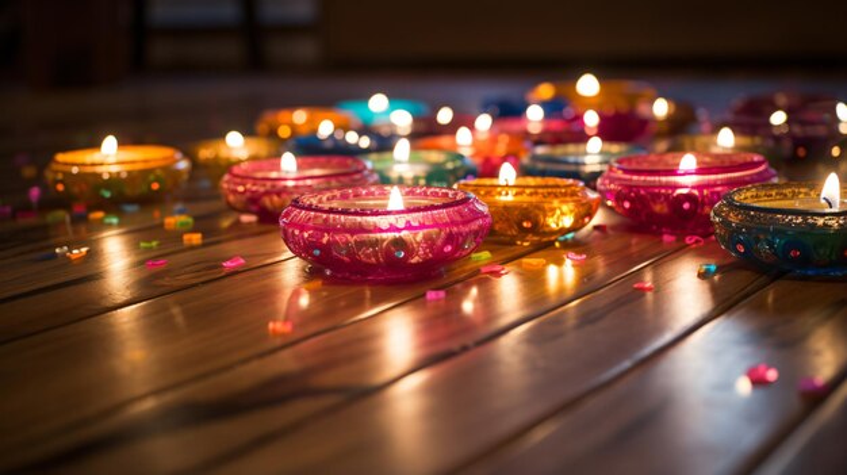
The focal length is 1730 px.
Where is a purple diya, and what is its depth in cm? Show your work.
Position in the image: (384, 232)
Edges: (282, 234), (490, 226)
Apparent span = √((490 - 282)² + (234 - 226)²) = 208 px
True span ≈ 8.0 cm
Depth = focal length · true span / apparent span = 1730 · 8.0 / 208 = 66.5 cm
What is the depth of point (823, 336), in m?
0.587
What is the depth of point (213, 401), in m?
0.543
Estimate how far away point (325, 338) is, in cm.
59.9
